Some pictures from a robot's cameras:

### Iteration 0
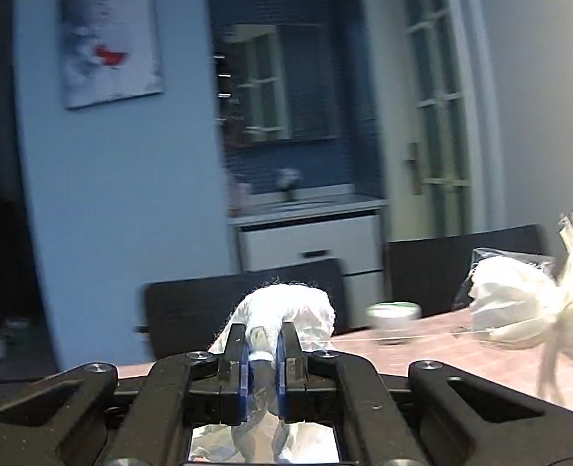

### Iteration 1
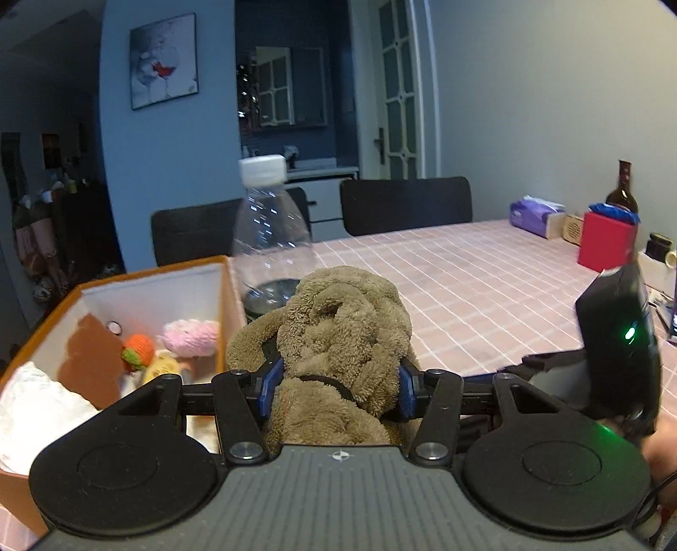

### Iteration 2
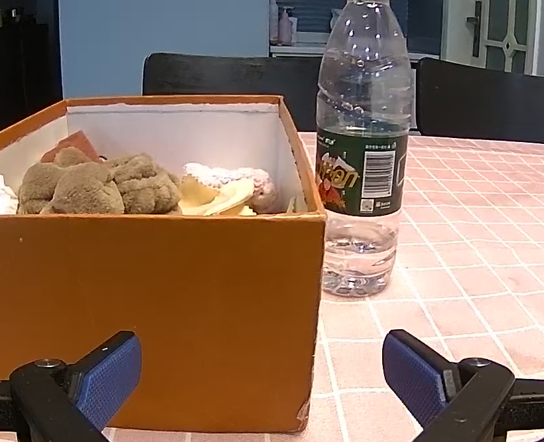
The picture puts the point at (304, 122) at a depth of 0.84 m.
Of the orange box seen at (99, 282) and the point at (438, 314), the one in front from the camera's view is the orange box seen at (99, 282).
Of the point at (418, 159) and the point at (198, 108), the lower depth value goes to the point at (198, 108).
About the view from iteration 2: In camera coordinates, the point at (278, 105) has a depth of 0.44 m.
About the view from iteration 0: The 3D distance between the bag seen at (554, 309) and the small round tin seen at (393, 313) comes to 0.14 m.
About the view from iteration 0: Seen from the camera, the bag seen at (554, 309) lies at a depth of 0.20 m.
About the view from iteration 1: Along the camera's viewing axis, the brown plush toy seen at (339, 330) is 0.12 m out.
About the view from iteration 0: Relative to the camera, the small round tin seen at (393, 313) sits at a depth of 0.33 m.
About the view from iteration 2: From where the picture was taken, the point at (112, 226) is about 0.18 m away.
